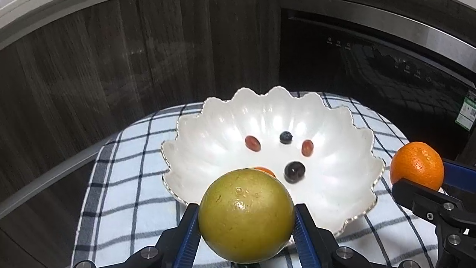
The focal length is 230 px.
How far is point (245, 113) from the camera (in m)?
0.385
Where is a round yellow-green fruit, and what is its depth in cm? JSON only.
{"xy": [246, 221], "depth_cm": 9.0}
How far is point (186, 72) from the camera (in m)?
0.553
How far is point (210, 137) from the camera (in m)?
0.356
